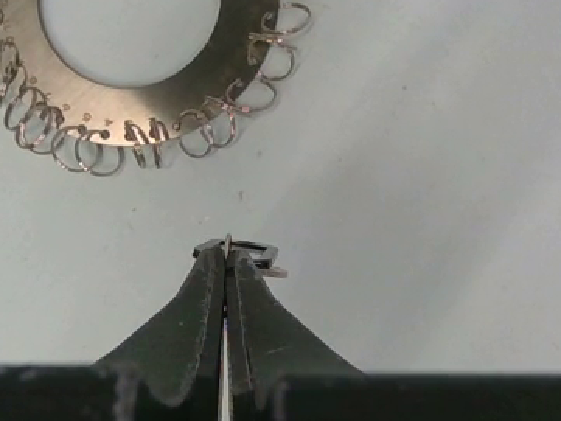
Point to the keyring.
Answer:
(244,2)

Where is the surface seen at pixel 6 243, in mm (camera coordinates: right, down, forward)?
(-128, 15, 274)

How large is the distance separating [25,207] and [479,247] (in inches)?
8.15

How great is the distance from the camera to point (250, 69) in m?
0.275

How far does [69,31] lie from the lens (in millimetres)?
276

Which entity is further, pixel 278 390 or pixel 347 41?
pixel 347 41

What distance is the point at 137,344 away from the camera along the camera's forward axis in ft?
0.289

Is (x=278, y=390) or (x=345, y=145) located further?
(x=345, y=145)

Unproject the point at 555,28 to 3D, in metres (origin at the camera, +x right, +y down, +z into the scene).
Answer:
(0.122, -0.081, 0.278)

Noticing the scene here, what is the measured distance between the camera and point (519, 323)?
0.276 meters

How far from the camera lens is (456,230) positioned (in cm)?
27.6

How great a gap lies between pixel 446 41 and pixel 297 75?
69 mm

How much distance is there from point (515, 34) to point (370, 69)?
0.066 meters

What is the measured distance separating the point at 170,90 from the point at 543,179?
17.1 centimetres

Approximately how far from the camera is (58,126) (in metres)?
0.275

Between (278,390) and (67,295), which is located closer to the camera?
(278,390)

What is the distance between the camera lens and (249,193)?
0.276m

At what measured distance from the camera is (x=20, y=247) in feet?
0.901
